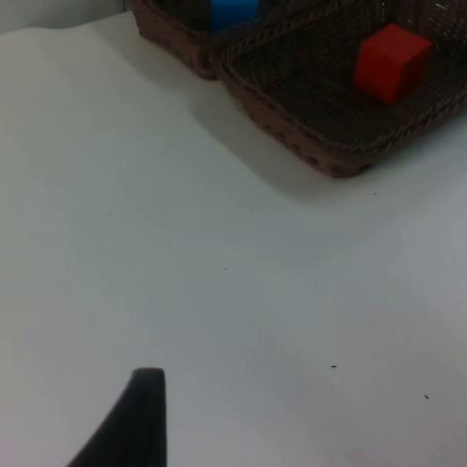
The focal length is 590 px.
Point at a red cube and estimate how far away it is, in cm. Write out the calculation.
Position in the image: (395, 55)
Edges: (361, 48), (422, 79)
Size in the image = √((422 − 361)² + (79 − 48)²) = 68 px
Actual size ≈ 7.0 cm
Distance from the camera = focal length × actual size ÷ size in the image = 590 × 7.0 ÷ 68 = 60.7 cm
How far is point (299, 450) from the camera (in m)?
0.392
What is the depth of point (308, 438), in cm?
39.7
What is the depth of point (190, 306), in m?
0.465
